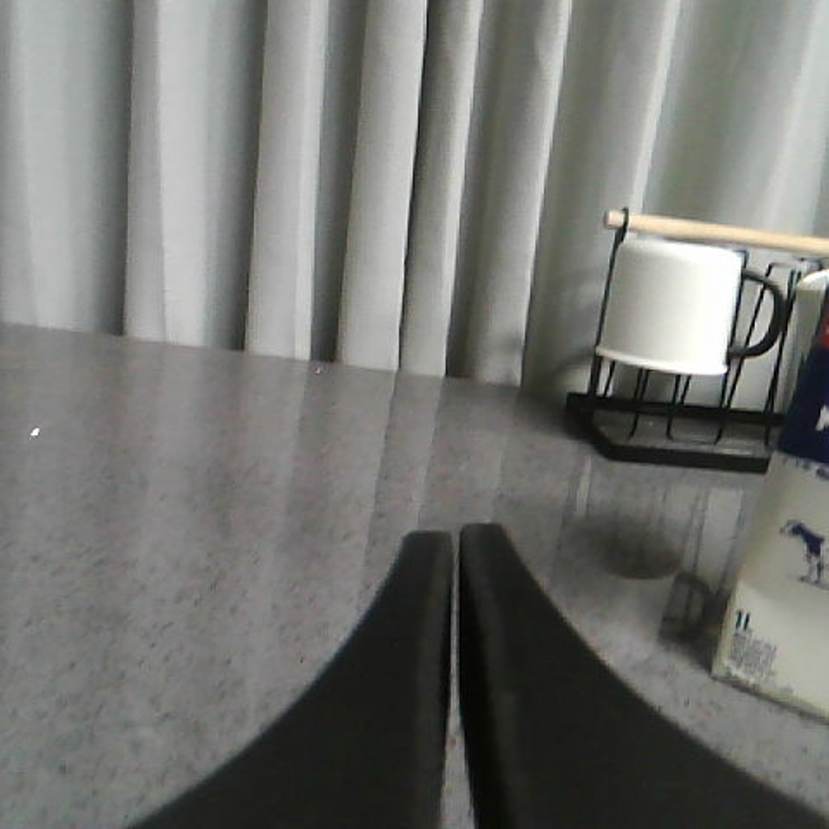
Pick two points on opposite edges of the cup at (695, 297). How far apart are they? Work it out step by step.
Physical span ~ 9.0 cm
Opposite edges: (682, 373), (705, 245)
Apparent span = sqrt((705 - 682)**2 + (373 - 245)**2) = 130 px
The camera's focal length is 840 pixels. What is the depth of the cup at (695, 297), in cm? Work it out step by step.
Depth = focal length * physical span / apparent span = 840 * 9.0 / 130 = 58.2 cm
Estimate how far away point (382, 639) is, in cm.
8.6
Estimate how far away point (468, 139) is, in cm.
75.6
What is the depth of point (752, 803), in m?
0.061
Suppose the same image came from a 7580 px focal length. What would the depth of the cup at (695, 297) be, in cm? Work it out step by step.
Depth = focal length * physical span / apparent span = 7580 * 9.0 / 130 = 524.8 cm
